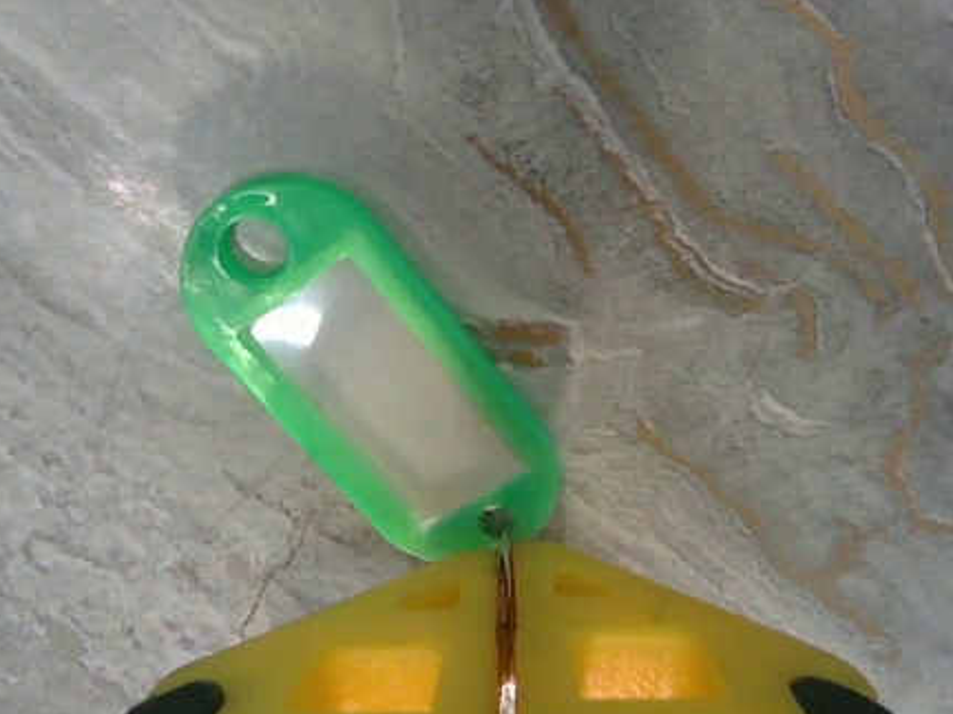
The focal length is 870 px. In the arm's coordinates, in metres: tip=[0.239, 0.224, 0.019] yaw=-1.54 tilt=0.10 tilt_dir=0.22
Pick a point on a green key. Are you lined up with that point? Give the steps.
Green key: at (368, 372)
Where the gripper would land: (508, 549)
Error right in the image: about -0.014 m
Error up in the image: about 0.023 m
Image right, in the arm's axes = (cos(yaw), sin(yaw)) = (cos(-1.54), sin(-1.54)) = (0.031, -1.000)
Image up, in the arm's axes = (-sin(yaw), cos(yaw)) = (1.000, 0.031)
Move = error right * image right + error up * image up = -0.014 * (0.031, -1.000) + 0.023 * (1.000, 0.031) = (0.023, 0.015) m
Goal = tip + move = (0.239, 0.224) + (0.023, 0.015) = (0.262, 0.239) m
Length of the move = sqrt(0.023^2 + 0.015^2) = 0.027 m
Lined up (within 0.02 m)? 0.027 >= 0.02, so no
